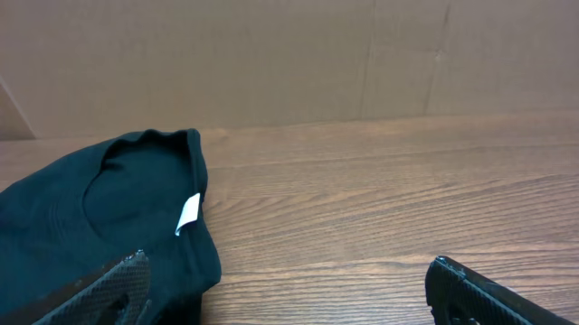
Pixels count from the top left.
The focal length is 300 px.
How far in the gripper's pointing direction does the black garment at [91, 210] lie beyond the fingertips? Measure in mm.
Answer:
It's 127mm.
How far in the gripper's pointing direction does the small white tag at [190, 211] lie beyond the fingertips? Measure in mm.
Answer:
It's 134mm.
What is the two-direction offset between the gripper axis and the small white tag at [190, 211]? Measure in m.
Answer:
Move the gripper 0.08m to the left and 0.07m down.
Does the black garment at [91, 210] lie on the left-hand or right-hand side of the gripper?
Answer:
Easy: left.
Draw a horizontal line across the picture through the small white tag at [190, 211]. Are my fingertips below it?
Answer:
Yes.
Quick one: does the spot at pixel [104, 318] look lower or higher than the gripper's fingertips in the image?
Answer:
In the image, the spot at pixel [104, 318] appears lower than the gripper's fingertips.
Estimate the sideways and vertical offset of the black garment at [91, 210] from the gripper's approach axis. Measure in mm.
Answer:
Aligning the claw with the black garment at [91, 210] in gripper coordinates takes 163mm to the left and 69mm down.
